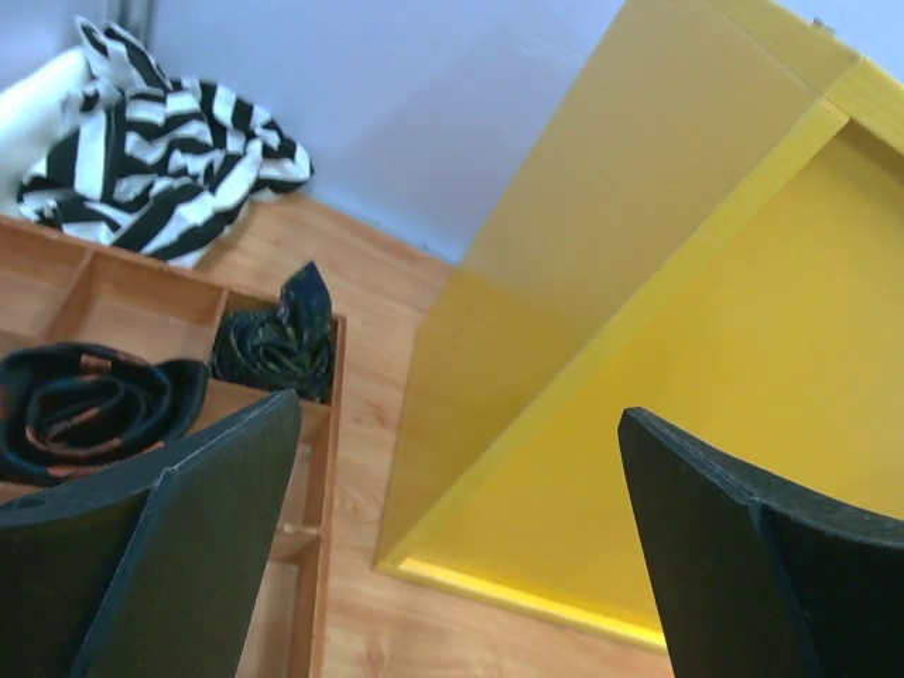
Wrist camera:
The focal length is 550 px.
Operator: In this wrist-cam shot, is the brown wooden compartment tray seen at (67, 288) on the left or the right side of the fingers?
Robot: left
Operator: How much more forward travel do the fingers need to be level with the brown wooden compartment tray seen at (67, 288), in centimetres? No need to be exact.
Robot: 15 centimetres
